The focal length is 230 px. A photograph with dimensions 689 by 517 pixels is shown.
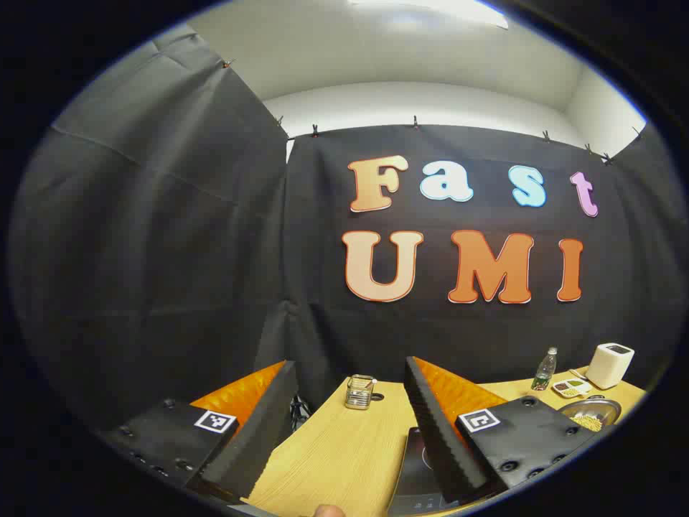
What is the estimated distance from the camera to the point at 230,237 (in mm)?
722

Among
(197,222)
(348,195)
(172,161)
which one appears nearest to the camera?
(172,161)

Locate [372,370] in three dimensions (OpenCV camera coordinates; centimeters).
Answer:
(12.0, 53.9, 86.6)

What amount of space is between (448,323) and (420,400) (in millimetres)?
831

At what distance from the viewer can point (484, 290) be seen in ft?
2.56

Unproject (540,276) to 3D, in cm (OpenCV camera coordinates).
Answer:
(83.3, 8.1, 70.9)

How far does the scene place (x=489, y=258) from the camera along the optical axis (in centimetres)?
79.1

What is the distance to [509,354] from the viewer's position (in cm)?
69.8

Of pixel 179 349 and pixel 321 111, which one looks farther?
pixel 321 111

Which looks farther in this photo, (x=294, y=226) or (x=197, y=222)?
(x=294, y=226)

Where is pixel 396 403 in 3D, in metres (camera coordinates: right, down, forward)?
(0.171, 0.546, 0.604)

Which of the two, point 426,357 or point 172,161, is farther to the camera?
point 426,357

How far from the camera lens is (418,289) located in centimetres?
86.1

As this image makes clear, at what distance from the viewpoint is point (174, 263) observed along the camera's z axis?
49.0 cm

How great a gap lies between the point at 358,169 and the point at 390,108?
2.643 feet

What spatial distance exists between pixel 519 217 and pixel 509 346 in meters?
0.62

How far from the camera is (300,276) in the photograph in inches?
39.17

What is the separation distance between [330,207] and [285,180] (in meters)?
0.32

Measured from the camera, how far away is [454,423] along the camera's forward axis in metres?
0.06

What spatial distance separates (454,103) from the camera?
1.14 meters

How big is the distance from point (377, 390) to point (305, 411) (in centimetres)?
52.3

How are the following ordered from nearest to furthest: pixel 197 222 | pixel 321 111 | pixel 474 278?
1. pixel 197 222
2. pixel 474 278
3. pixel 321 111

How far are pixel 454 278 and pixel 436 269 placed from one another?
8.7cm
